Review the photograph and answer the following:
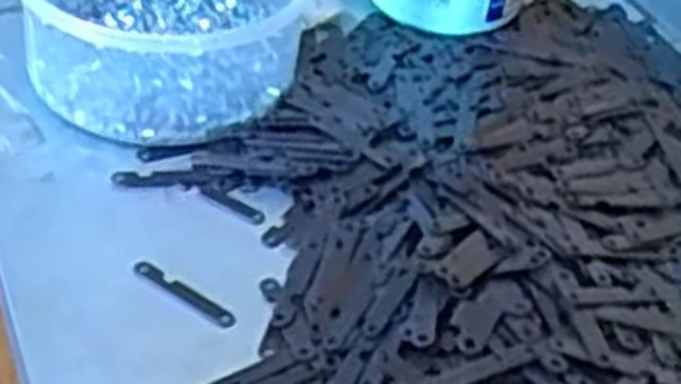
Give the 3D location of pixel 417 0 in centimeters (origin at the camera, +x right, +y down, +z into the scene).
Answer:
(4.2, -10.6, 64.7)

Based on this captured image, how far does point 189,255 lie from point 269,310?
48 millimetres

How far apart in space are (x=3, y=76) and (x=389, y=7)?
0.222 meters

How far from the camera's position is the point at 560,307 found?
48.6 cm

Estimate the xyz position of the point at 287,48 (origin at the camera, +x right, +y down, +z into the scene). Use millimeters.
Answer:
(-28, -76, 610)

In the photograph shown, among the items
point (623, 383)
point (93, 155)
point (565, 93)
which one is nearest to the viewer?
point (623, 383)

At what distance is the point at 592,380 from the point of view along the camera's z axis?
0.457 m

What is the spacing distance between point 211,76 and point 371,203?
0.116m

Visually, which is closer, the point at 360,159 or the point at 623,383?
the point at 623,383

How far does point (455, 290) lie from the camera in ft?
1.585

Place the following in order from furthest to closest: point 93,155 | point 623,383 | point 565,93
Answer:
point 565,93
point 93,155
point 623,383

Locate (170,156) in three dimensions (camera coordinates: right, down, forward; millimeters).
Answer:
(-82, -17, 557)

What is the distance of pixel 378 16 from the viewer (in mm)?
673

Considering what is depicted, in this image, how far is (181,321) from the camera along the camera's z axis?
480mm

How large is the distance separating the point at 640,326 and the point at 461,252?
76 millimetres

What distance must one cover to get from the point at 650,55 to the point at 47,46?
1.078 ft

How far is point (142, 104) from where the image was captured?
0.563 m

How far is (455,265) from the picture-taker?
0.494 m

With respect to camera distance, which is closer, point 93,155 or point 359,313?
point 359,313

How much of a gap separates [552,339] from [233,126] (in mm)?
188

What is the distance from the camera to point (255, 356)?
46.4 cm

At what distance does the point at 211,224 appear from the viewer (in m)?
0.528
